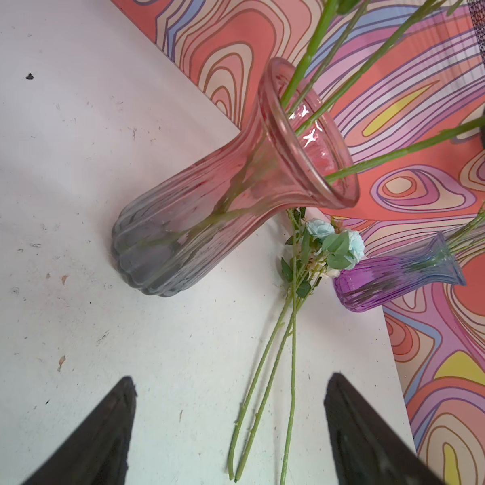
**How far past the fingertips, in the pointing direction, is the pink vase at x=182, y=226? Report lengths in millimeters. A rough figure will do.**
138

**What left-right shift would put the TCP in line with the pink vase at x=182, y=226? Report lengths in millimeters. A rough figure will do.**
left: 35

